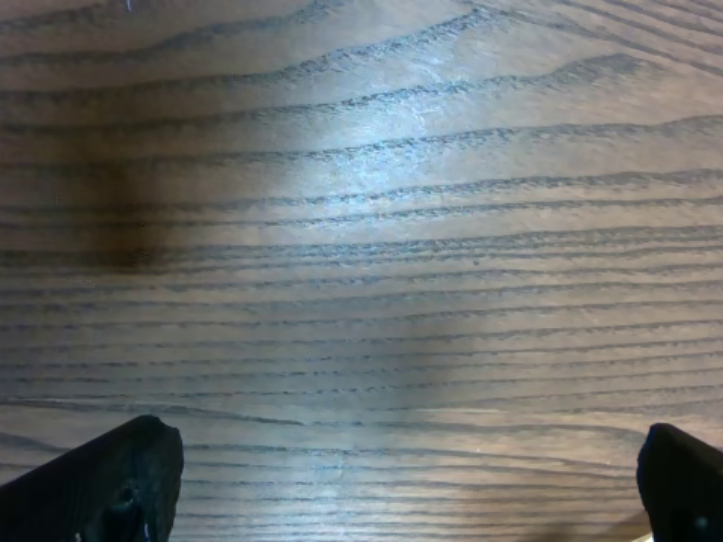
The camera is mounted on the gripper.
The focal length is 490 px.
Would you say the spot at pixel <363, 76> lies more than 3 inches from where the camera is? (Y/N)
Y
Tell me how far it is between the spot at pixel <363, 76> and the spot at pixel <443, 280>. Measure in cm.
Roughly 6.2 centimetres
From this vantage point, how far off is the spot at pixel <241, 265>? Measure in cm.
Roughly 13.6 centimetres
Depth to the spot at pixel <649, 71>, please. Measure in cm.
Roughly 14.4 centimetres
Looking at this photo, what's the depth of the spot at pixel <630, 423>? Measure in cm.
Roughly 17.5 centimetres
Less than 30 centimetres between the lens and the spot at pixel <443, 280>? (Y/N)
Y
